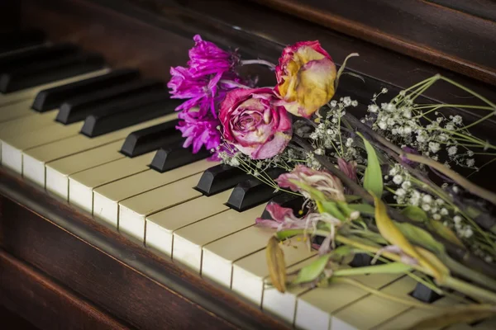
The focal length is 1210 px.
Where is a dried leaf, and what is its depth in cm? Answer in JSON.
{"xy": [400, 238], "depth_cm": 75.7}
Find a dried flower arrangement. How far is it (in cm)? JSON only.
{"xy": [351, 172], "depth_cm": 84.0}
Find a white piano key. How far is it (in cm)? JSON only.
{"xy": [72, 148], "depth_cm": 97.8}
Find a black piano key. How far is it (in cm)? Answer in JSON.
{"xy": [81, 88], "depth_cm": 108.0}
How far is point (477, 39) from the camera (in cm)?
90.3
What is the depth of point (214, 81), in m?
0.924
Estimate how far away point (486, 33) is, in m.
0.899
